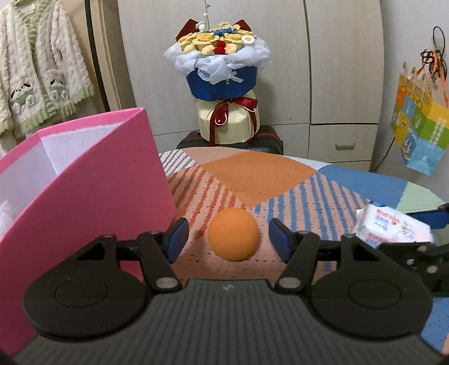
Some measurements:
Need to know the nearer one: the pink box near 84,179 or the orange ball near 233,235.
pink box
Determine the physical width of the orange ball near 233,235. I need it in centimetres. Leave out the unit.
4.0
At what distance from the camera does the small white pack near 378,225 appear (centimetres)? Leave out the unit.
13.7
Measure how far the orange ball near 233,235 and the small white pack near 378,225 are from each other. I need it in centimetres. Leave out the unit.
12.2
